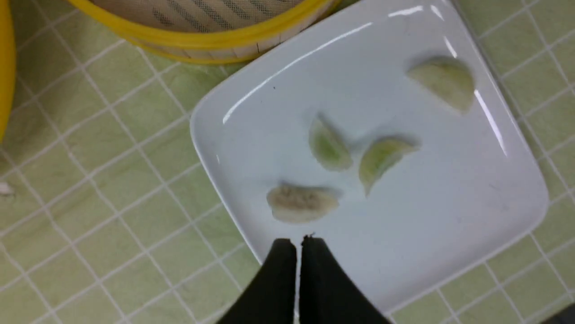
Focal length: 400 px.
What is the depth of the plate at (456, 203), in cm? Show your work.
Physical span ≈ 23.5 cm
Opposite edges: (240, 230), (497, 89)
Apparent span = √((497 - 240)² + (230 - 89)²) = 293 px
Distance from the camera = focal length · physical span / apparent span = 400 · 23.5 / 293 = 32.1 cm
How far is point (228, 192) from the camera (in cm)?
32.7
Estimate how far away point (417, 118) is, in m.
0.34
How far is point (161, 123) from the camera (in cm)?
33.4
